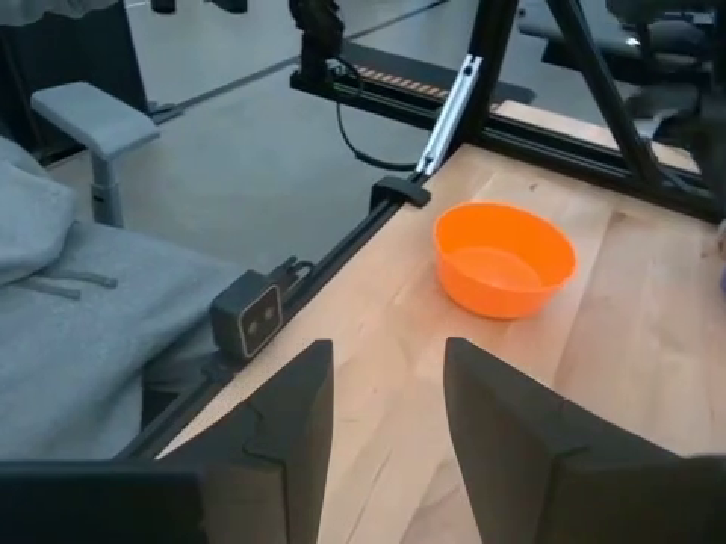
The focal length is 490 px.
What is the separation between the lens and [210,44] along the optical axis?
3.276 metres

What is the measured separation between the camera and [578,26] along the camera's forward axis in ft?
1.753

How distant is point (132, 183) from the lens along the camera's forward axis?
197.7cm

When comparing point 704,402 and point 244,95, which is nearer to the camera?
point 704,402

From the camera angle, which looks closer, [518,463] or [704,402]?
[518,463]

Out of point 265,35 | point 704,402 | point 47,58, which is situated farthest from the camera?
point 265,35

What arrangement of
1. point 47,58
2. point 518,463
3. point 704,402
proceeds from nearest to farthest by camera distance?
1. point 518,463
2. point 704,402
3. point 47,58

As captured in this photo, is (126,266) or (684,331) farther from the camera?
(126,266)

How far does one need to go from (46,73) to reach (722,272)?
6.811ft

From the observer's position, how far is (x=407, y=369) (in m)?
0.368

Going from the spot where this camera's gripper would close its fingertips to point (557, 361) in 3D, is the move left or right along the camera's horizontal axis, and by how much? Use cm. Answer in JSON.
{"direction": "right", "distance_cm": 14.4}

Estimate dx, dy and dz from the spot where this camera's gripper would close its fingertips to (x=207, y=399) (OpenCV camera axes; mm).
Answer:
(-113, 68, 222)

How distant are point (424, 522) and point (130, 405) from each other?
0.420m

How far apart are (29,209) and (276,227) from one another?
122.3cm

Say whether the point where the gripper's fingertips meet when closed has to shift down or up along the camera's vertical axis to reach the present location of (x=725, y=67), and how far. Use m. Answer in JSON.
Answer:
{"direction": "up", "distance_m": 0.173}

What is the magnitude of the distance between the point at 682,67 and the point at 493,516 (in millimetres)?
419

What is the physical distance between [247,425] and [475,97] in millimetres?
613

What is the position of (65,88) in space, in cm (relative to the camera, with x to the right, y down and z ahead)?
(-47.0, -29.0, 75.7)

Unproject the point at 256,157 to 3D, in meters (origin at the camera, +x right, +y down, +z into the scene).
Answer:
(-0.484, -0.515, 2.212)

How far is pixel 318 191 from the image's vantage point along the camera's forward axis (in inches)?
79.78

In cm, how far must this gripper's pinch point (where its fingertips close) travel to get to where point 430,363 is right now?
27.2

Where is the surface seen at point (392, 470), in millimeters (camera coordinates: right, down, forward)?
(18, 125, 307)

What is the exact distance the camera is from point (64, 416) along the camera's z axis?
19.74 inches

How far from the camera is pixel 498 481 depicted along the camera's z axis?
0.079 meters

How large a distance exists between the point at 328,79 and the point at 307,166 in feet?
4.829

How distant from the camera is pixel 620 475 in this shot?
51 mm

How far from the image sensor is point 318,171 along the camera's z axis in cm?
215.5
